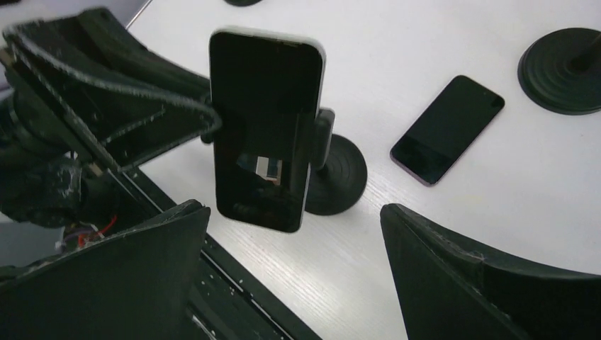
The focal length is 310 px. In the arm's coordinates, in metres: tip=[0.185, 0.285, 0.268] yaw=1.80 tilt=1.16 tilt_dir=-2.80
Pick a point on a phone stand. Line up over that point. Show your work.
Phone stand: pixel (560, 61)
Where the gripper would land: (345, 236)
Offset right in the image ≈ 0.269 m
Offset up in the image ≈ 0.203 m
Image right, in the arm's axes = (cos(yaw), sin(yaw)) = (cos(1.80), sin(1.80)) = (-0.227, 0.974)
Image up, in the arm's axes = (-sin(yaw), cos(yaw)) = (-0.974, -0.227)
Move = offset right · image right + offset up · image up = 0.269 · (-0.227, 0.974) + 0.203 · (-0.974, -0.227) = (-0.259, 0.216) m
Goal = tip + move = (0.185, 0.285) + (-0.259, 0.216) = (-0.074, 0.501) m
Length of the move = √((-0.259)² + 0.216²) = 0.337 m
Lined up already (within 0.02 m)? 0.337 ≥ 0.02, so no
